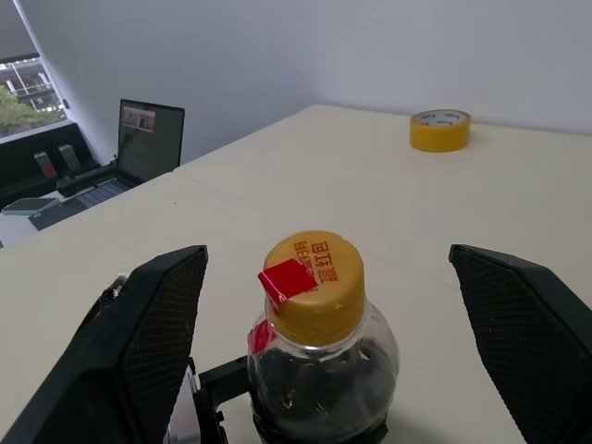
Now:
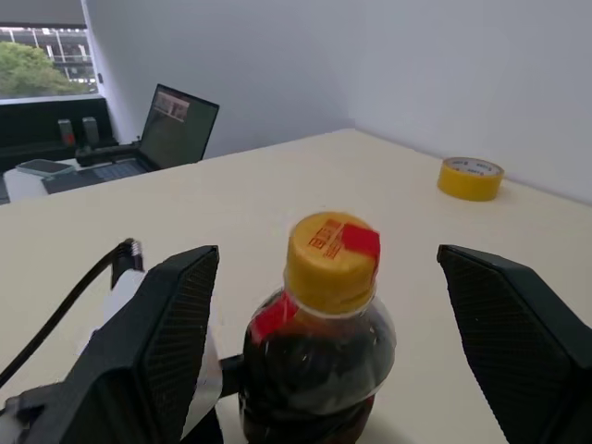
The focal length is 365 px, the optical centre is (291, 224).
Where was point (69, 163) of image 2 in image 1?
[53, 196]
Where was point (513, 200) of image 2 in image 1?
[485, 143]
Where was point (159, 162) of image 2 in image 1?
[140, 176]
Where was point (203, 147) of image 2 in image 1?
[178, 153]
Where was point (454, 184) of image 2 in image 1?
[425, 139]
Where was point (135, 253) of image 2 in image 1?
moved
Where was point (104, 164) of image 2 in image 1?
[86, 190]
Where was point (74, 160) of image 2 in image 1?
[56, 192]
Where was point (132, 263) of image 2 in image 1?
moved
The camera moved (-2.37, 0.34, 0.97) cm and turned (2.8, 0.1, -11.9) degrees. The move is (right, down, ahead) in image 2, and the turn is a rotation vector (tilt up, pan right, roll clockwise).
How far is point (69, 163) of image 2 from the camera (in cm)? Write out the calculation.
Match in image 1: (53, 196)
Lens distortion: small
With the camera's turn undone = (53, 196) rotated by (-2.8, -0.1, 11.9) degrees = (62, 165)
Shift in x = 62 - 69 = -7 px, too small to triangulate
Depth by eye ~ 92.5 cm
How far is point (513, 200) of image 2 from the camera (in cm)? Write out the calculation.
Match in image 1: (485, 143)
Lens distortion: small
With the camera's turn undone = (485, 143) rotated by (-2.8, -0.1, 11.9) degrees = (493, 203)
Shift in x = 493 - 513 = -20 px
Pixels from centre = 493 - 291 = 202 px
Depth = (focal length * move right - pixels from centre * move ahead) / shift = (365 * (-2.37) - 202 * 0.97) / (-20) = (-865.05 - 195.94) / (-20) = -1060.99 / (-20) = 53.0 cm
